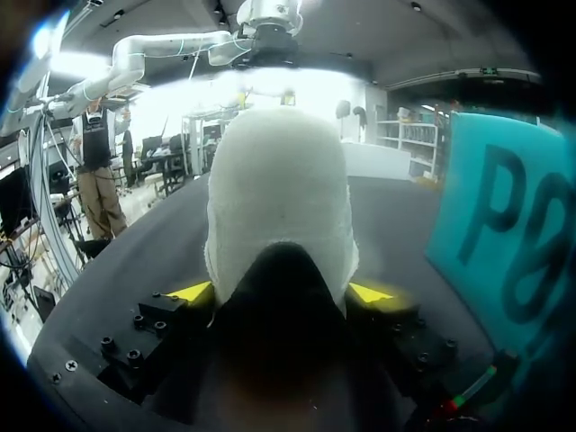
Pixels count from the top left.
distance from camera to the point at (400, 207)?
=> 0.301 m.
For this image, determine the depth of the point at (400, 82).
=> 3.127 m.
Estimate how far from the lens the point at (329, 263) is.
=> 0.083 m.
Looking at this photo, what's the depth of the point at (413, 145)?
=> 3.061 m.
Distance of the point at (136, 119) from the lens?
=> 3.215 m.
